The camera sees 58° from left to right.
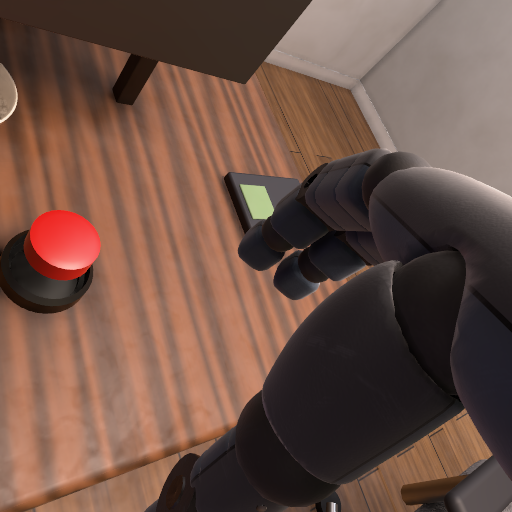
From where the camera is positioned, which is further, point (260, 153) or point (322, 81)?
point (322, 81)

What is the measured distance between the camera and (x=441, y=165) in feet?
9.29

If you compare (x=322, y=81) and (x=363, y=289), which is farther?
(x=322, y=81)

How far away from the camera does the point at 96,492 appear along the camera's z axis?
1.15 meters

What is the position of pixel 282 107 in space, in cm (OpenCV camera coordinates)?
(14.8, -83.1, 260.1)

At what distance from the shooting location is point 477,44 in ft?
8.69

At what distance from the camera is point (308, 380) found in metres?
0.08

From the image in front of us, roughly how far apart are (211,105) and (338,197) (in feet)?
2.74

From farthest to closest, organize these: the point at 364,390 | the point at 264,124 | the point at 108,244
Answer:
the point at 264,124 > the point at 108,244 > the point at 364,390

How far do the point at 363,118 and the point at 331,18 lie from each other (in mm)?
764

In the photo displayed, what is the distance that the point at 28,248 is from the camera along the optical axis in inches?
18.65

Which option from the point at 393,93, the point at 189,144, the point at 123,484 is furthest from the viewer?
the point at 393,93

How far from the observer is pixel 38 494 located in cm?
44.4

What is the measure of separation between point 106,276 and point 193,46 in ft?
0.99

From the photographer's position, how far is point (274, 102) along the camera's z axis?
2.57 meters

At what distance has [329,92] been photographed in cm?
306.2

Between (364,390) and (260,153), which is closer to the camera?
(364,390)

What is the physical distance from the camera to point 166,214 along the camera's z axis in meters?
0.70

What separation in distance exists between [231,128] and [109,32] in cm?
43.0

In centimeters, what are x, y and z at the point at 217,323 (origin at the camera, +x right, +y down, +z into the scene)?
(-5.5, 9.7, 66.5)

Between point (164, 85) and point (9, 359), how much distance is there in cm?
56.3

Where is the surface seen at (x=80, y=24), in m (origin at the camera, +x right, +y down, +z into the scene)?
(-0.178, -0.235, 0.473)

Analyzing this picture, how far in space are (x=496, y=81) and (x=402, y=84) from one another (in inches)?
23.21
